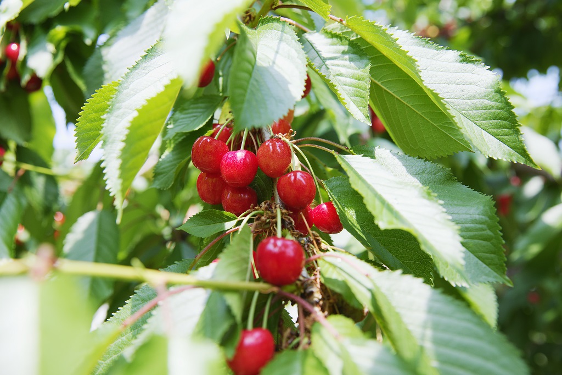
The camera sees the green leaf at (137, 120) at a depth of 27.1 cm.
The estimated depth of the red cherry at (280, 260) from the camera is 26.0 cm.
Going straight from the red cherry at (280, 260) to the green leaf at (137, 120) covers 9.4 cm.
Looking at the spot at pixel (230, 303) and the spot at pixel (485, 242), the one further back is the spot at pixel (485, 242).
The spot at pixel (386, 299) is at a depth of 25.5 cm.
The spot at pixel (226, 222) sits 32.6 cm from the camera.
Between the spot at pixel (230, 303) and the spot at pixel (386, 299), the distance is 6.9 cm.
